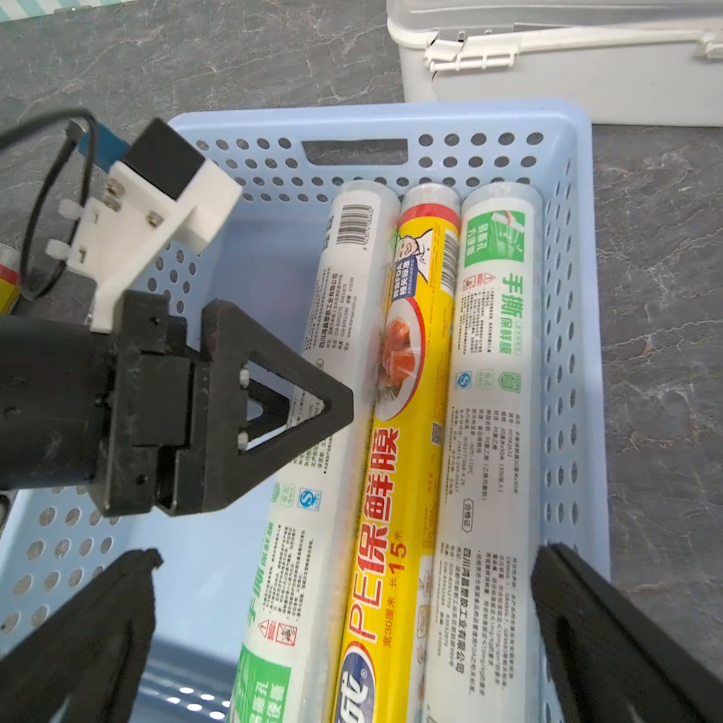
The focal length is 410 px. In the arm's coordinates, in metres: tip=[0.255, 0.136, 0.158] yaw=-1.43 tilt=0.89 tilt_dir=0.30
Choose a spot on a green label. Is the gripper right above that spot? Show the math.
Green label: at (262, 679)
Going straight down, the gripper lands at: (386, 561)
Gap right in the image ≈ -0.057 m
Gap up in the image ≈ -0.044 m
Image right, in the arm's axes = (cos(yaw), sin(yaw)) = (cos(-1.43), sin(-1.43)) = (0.140, -0.990)
Image up, in the arm's axes = (-sin(yaw), cos(yaw)) = (0.990, 0.140)
Move = gap right × image right + gap up × image up = -0.057 × (0.140, -0.990) + (-0.044) × (0.990, 0.140) = (-0.052, 0.050) m
New position = tip + move = (0.255, 0.136) + (-0.052, 0.050) = (0.203, 0.186) m
Distance to move = √((-0.052)² + 0.050²) = 0.072 m
Lined up (within 0.02 m)? 0.072 ≥ 0.02, so no
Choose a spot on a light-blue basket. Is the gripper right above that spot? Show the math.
Light-blue basket: at (460, 144)
Going straight down, the gripper lands at: (386, 561)
Gap right in the image ≈ 0.055 m
Gap up in the image ≈ 0.208 m
Image right, in the arm's axes = (cos(yaw), sin(yaw)) = (cos(-1.43), sin(-1.43)) = (0.140, -0.990)
Image up, in the arm's axes = (-sin(yaw), cos(yaw)) = (0.990, 0.140)
Move = gap right × image right + gap up × image up = 0.055 × (0.140, -0.990) + 0.208 × (0.990, 0.140) = (0.214, -0.025) m
New position = tip + move = (0.255, 0.136) + (0.214, -0.025) = (0.469, 0.111) m
Distance to move = √(0.214² + (-0.025)²) = 0.215 m
Lined up (within 0.02 m)? 0.215 ≥ 0.02, so no
